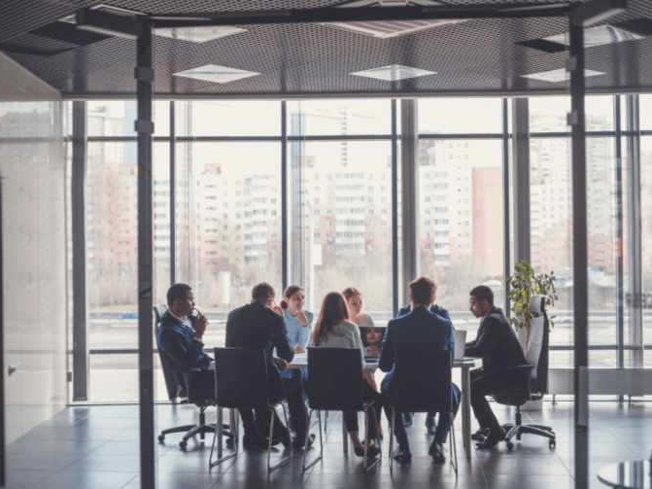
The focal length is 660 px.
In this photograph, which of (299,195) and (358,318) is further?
(299,195)

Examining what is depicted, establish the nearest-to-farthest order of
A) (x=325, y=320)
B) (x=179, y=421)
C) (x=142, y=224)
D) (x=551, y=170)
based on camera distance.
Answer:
(x=142, y=224) → (x=325, y=320) → (x=179, y=421) → (x=551, y=170)

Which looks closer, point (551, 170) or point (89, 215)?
point (89, 215)

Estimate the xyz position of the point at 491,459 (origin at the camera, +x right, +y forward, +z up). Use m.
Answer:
(1.29, 5.12, -1.68)

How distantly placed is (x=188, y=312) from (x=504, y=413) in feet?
11.4

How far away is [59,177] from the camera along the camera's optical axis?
3.85 metres

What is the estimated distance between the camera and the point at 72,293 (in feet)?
12.7

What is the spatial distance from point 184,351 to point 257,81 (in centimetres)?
275

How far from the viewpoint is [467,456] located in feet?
16.9

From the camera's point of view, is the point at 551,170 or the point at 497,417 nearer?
the point at 497,417

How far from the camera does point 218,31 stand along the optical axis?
4.77m

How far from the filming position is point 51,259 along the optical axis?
443cm

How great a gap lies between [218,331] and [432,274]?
275cm

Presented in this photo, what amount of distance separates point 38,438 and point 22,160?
1.79 m

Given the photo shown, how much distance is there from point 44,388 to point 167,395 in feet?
3.85

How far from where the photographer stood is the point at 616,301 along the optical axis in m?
3.13

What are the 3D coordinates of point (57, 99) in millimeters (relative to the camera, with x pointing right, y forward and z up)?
(-2177, 5371, 1176)

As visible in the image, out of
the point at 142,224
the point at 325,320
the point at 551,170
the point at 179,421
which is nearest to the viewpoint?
the point at 142,224

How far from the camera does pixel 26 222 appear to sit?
4096 millimetres

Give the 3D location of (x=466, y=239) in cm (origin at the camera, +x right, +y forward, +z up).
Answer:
(173, 804, 6)

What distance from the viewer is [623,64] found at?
10.5 ft

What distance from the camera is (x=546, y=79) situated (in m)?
6.42

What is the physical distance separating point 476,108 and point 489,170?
2.53 feet
